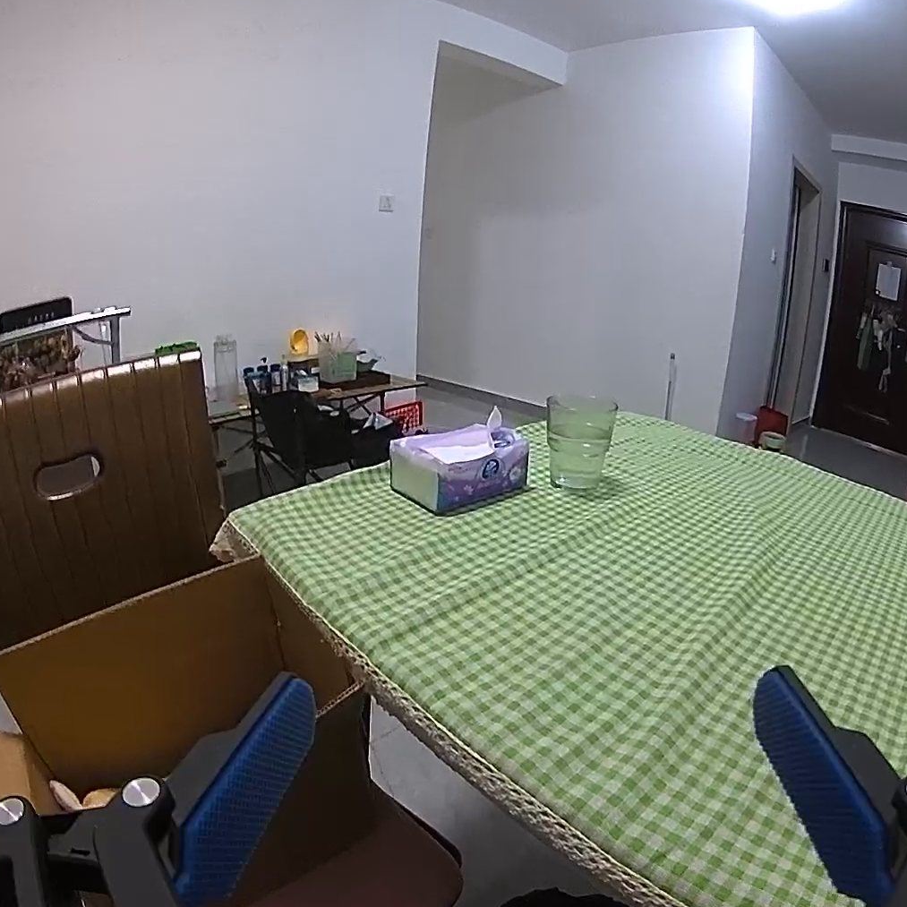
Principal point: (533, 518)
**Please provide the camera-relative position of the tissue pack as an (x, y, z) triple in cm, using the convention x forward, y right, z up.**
(57.8, -6.5, 6.0)

